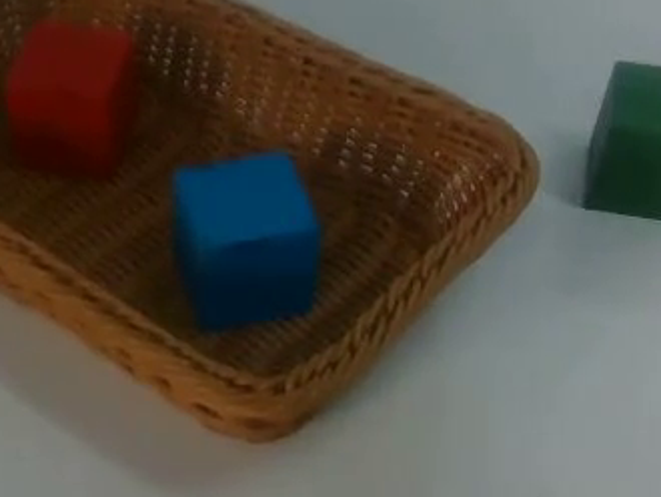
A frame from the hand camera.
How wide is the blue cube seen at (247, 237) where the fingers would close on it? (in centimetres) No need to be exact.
Around 6 centimetres.

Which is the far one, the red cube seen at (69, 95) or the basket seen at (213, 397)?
The red cube.

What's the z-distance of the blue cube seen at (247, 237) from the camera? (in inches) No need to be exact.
Around 19 inches.

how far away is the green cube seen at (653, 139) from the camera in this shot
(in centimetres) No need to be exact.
Around 54 centimetres.

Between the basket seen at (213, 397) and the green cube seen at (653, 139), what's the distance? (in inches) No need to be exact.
Around 10 inches.

